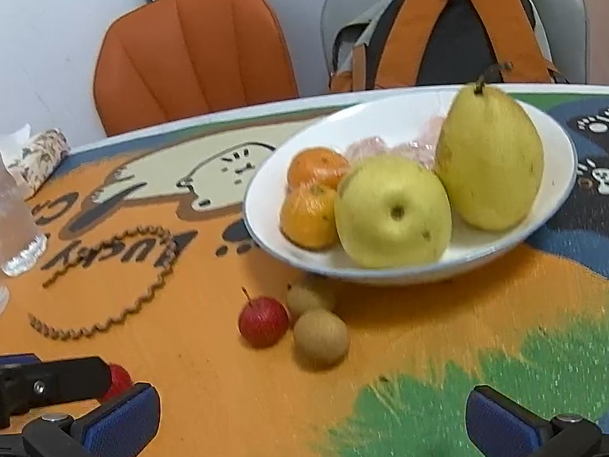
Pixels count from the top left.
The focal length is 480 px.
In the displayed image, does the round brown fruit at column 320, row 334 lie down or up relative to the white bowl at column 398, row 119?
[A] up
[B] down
[B]
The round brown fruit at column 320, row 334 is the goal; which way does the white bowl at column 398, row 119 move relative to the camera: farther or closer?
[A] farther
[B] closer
[B]
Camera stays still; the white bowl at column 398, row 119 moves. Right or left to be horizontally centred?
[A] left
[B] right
[A]
